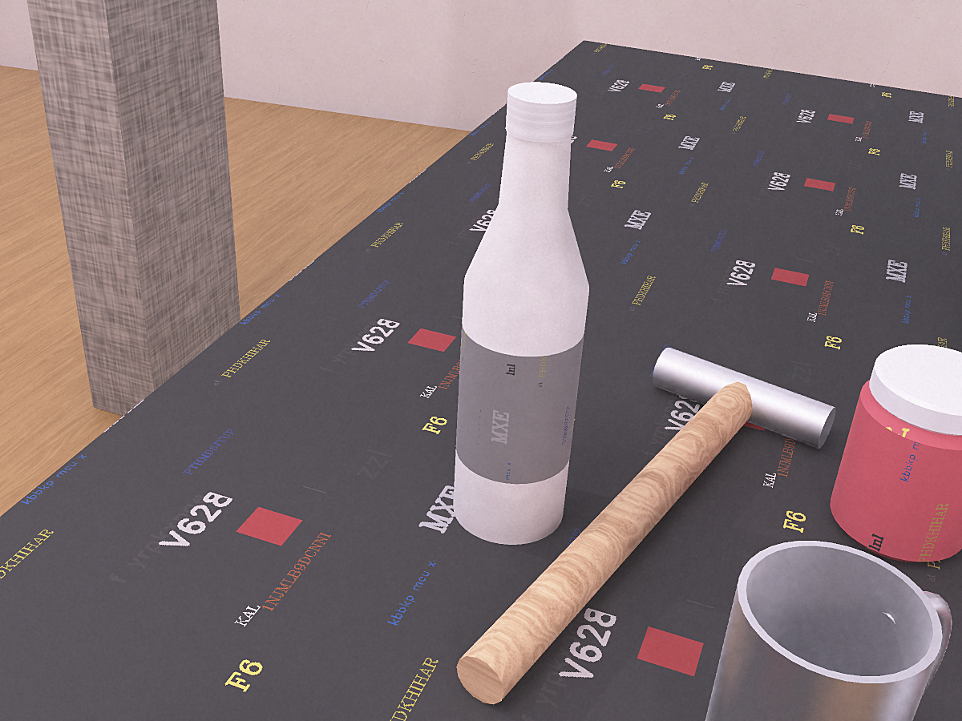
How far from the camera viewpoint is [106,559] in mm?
539

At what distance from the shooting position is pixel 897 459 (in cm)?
53.7

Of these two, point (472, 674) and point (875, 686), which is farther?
point (472, 674)

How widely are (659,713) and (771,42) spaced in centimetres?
242.7

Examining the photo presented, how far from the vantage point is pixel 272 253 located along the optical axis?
2.244 metres

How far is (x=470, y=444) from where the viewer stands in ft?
1.783

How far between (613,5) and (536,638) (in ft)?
7.993

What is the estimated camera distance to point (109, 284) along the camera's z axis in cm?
159.1

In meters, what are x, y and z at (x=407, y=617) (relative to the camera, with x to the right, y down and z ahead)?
(-0.035, 0.123, 0.516)

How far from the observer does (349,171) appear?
2648 millimetres

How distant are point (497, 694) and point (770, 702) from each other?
13.7 cm

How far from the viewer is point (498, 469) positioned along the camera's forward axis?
0.540 metres

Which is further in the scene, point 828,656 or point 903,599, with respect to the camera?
point 828,656

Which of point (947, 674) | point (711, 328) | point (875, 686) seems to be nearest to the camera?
point (875, 686)

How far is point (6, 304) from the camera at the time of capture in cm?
200.8

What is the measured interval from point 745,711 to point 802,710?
25 millimetres

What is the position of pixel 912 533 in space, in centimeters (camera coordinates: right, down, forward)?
(22.0, 8.8, 55.1)
